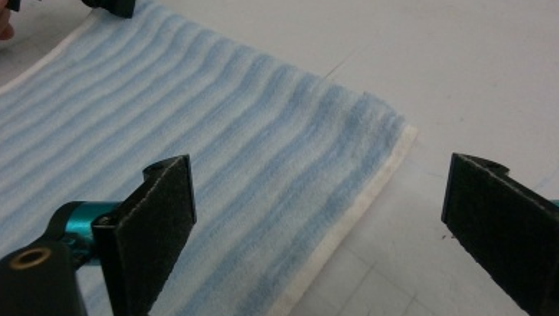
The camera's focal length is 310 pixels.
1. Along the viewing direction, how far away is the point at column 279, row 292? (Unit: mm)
It's roughly 132 mm from the lens.
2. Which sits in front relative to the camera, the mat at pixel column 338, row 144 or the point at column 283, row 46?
Looks like the mat at pixel column 338, row 144.
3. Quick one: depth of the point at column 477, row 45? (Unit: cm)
Looks like 20.9 cm.
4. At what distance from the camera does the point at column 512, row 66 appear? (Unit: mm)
194 mm or so.
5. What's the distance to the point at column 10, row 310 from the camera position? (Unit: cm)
The point at column 10, row 310 sits about 4.6 cm away.
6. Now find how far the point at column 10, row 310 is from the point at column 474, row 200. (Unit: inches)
Around 4.0 in, point to point.
